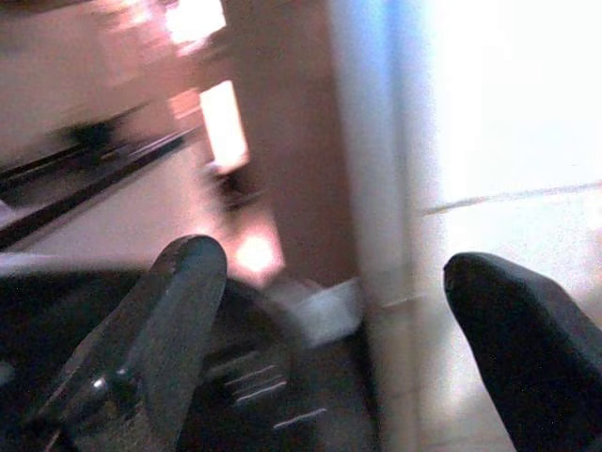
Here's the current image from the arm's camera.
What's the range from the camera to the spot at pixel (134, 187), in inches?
34.5 inches

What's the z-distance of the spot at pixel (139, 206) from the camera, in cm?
87.5 centimeters

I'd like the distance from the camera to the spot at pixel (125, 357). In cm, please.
5.8 centimeters

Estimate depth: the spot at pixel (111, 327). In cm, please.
6.4 centimeters

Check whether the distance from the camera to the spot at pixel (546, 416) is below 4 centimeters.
no

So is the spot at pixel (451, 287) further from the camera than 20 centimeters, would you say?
no

